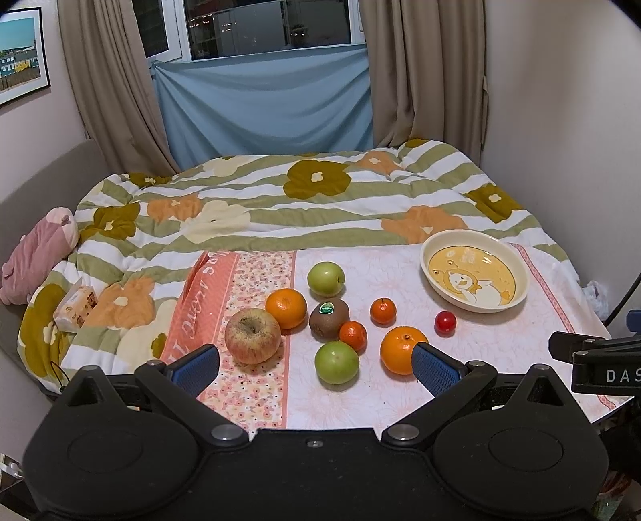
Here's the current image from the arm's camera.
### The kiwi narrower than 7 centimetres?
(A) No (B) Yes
B

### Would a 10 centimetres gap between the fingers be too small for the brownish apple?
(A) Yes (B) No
B

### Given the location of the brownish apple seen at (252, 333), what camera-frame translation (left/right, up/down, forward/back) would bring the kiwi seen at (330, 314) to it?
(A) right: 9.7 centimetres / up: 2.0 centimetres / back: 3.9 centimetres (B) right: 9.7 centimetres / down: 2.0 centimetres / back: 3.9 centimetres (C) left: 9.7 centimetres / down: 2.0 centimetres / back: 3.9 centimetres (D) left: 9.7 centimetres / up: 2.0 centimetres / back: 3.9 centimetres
C

